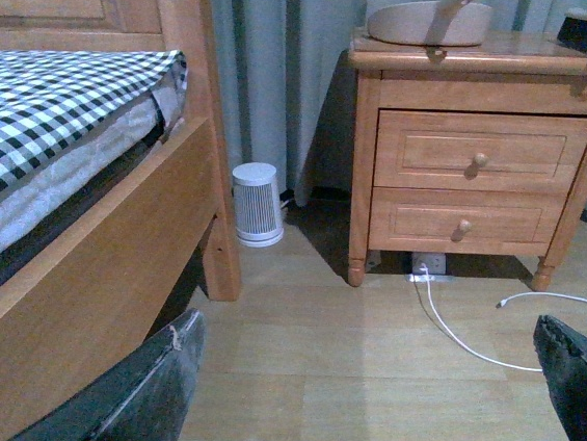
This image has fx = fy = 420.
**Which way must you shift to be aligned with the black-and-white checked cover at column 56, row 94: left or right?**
left

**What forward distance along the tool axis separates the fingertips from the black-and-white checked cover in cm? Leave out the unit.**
34.1

